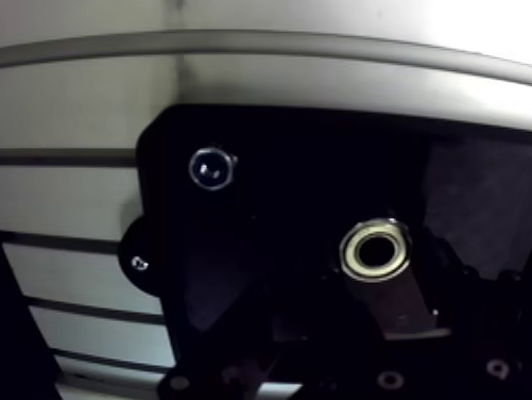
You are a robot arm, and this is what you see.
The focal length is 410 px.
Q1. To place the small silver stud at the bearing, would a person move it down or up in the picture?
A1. Down

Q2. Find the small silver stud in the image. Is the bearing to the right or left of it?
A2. Right

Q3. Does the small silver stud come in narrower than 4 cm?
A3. Yes

